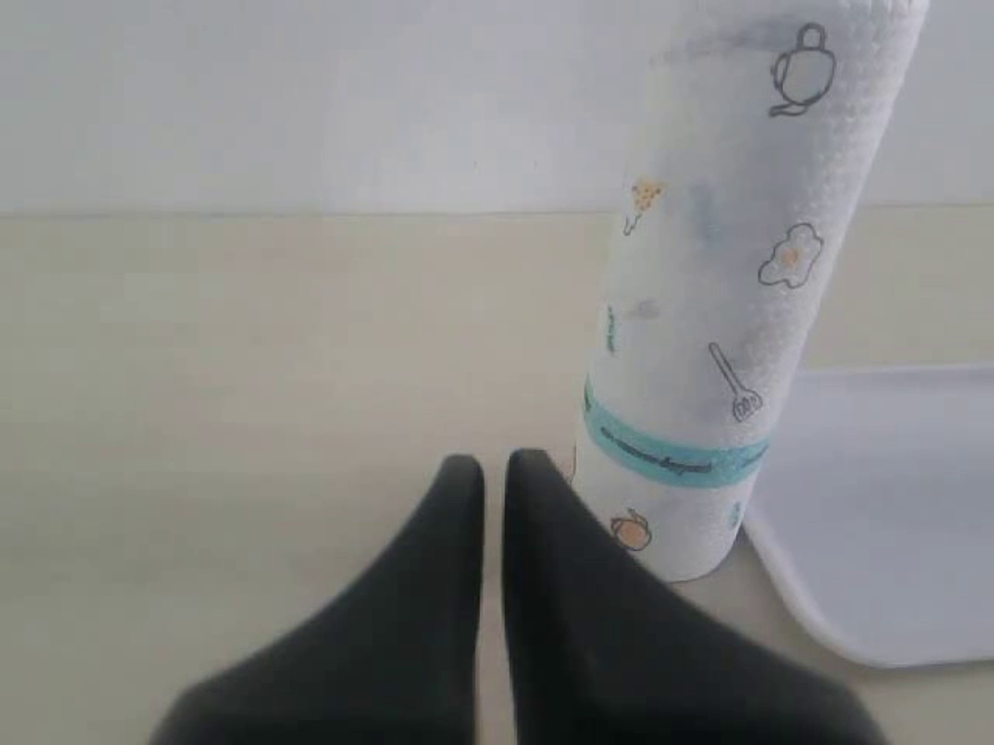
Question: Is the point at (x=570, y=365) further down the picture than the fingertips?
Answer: no

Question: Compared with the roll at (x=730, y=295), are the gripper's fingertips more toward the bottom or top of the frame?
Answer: bottom

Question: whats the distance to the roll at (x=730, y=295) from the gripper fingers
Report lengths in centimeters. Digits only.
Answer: 16.9

